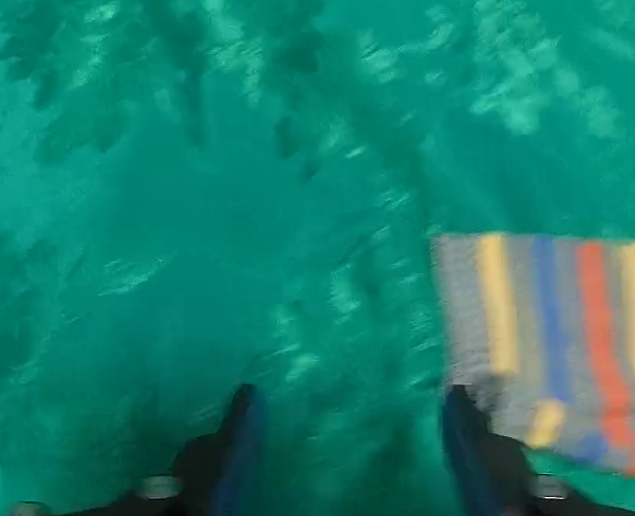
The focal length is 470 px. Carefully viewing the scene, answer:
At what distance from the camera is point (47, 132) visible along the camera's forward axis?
6.47 inches

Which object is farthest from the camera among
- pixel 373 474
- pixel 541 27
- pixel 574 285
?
pixel 541 27

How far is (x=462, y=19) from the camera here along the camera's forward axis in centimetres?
22.6

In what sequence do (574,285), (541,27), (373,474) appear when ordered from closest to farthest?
1. (373,474)
2. (574,285)
3. (541,27)

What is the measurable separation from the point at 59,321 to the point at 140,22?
0.143 metres

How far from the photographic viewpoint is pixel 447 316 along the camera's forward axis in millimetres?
158

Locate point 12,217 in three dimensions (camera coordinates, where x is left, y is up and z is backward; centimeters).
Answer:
(11.3, 1.6, -14.9)

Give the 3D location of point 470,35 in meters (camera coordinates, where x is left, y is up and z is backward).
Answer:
(-0.079, 0.118, -0.221)

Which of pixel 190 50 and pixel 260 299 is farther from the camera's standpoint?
pixel 190 50

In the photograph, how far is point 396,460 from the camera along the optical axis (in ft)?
0.451

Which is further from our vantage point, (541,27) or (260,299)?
(541,27)

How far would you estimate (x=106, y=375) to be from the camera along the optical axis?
0.134 m

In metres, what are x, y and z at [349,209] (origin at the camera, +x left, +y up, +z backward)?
(-0.011, 0.017, -0.169)

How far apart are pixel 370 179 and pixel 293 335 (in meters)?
0.066

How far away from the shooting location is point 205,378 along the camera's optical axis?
0.456 ft

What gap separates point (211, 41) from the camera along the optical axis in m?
0.192

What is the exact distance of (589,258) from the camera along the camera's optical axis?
6.87 inches

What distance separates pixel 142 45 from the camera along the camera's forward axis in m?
0.188

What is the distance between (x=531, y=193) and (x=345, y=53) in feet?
0.338

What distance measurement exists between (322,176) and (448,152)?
0.055 meters

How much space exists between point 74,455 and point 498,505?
119mm

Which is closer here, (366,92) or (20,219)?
(20,219)
